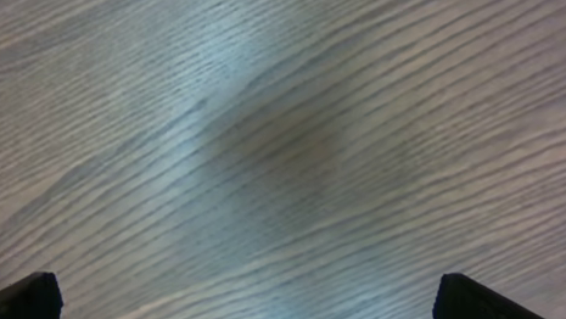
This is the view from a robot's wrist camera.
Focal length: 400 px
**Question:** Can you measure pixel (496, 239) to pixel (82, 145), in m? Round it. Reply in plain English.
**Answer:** The distance is about 0.31 meters.

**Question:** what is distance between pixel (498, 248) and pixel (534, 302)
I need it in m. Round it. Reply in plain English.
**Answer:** My estimate is 0.05 meters.

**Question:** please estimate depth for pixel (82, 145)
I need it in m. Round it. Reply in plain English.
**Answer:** The camera is 0.27 meters from pixel (82, 145).

